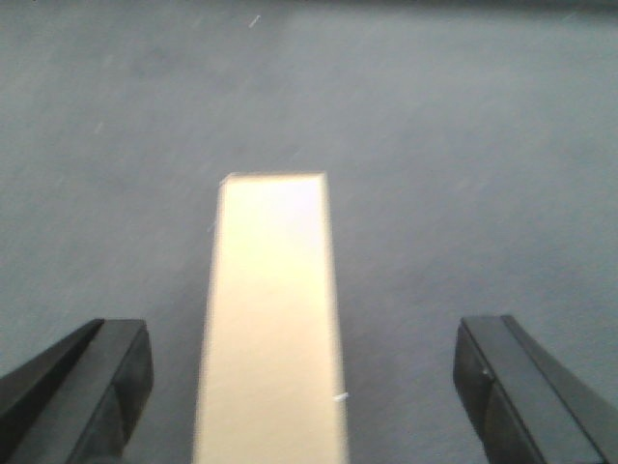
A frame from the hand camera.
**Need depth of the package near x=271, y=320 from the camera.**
21.5 centimetres.

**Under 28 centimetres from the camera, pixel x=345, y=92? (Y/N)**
N.

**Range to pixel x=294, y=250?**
23.7 centimetres.

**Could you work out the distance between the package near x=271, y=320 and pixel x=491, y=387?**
13.3 centimetres.

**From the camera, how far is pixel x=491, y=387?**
9.2 centimetres.

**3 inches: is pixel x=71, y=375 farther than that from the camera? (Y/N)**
Y.

